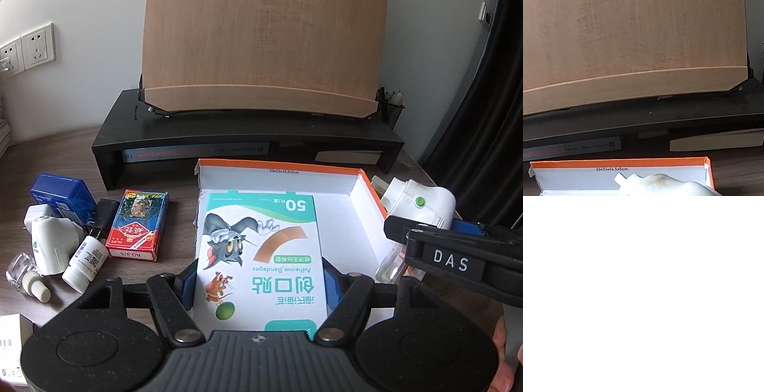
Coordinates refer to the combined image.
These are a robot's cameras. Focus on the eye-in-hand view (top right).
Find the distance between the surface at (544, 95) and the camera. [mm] Roughly 367 mm
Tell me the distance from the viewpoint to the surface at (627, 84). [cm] Roughly 36.8 cm
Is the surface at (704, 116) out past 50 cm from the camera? Nope
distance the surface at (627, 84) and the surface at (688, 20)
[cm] Roughly 12.4 cm
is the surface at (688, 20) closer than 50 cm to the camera Yep
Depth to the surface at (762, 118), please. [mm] Roughly 331 mm
